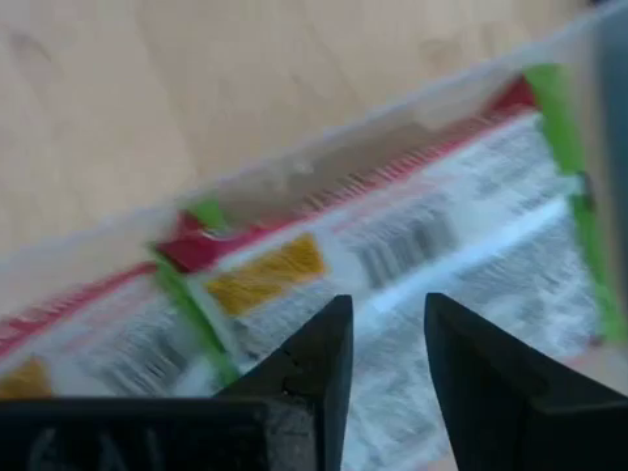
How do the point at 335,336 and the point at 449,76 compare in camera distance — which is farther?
the point at 449,76

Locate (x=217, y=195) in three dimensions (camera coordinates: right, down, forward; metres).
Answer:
(-0.037, -0.016, 0.170)

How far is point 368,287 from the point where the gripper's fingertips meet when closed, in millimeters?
19

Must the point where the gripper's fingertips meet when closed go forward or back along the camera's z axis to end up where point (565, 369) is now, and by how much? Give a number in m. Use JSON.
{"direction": "back", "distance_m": 0.045}

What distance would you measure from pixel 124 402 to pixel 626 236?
193mm

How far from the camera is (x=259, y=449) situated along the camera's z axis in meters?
0.04

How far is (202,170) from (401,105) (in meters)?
0.08

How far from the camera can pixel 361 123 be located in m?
0.16

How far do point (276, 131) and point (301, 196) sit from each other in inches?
1.05

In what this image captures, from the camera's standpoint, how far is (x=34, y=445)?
0.04 meters

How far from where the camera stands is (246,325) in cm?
12.4

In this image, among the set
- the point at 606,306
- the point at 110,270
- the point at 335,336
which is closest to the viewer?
the point at 335,336

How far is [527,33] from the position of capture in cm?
15.1

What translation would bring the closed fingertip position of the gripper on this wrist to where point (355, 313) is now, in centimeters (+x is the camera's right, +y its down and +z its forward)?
(-0.6, 0.4, 1.9)

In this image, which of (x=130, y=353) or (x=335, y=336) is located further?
(x=130, y=353)

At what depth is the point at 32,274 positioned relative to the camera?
181mm

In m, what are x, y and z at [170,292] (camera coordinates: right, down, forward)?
(-0.041, 0.016, 0.125)

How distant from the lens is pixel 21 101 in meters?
0.16

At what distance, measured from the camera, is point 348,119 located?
16.1 cm

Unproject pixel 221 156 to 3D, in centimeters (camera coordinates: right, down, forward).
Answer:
(-3.5, -3.0, 16.6)

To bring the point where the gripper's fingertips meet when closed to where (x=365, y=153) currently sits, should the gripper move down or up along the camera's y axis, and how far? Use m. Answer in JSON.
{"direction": "up", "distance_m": 0.051}

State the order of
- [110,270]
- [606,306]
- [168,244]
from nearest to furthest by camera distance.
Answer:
[168,244]
[606,306]
[110,270]

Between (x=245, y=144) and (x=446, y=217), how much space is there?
0.269 ft

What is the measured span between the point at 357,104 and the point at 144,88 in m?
0.08

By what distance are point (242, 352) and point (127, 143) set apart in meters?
0.10

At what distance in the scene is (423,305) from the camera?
0.427 feet
